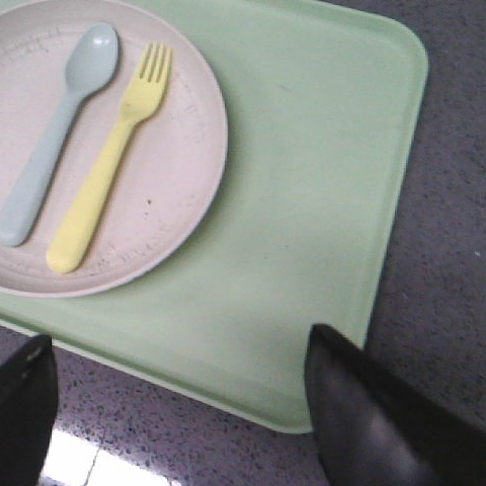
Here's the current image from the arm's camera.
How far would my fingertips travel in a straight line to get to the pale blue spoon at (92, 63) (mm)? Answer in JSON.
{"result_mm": 265}
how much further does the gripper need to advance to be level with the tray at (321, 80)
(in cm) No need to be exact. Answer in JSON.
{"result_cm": 25}
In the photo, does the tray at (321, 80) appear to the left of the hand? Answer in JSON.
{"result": false}
